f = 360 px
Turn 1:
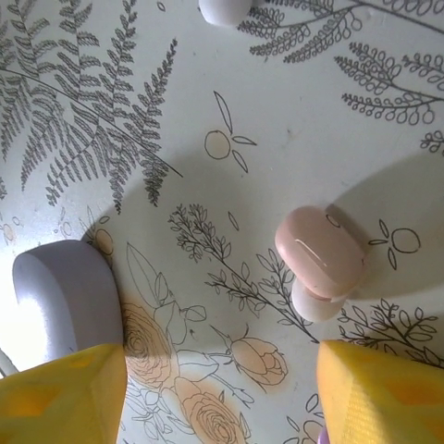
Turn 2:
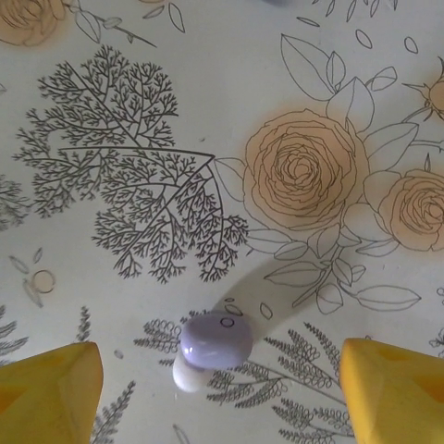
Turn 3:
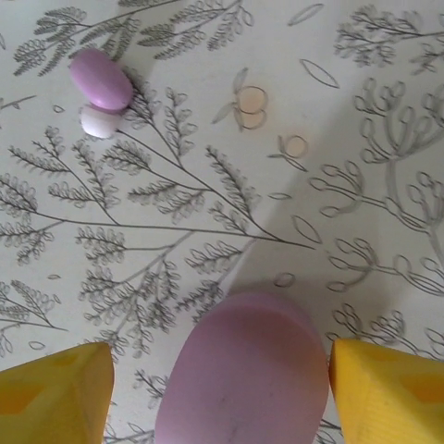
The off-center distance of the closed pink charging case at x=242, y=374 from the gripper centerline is 0.2 inches to the right.
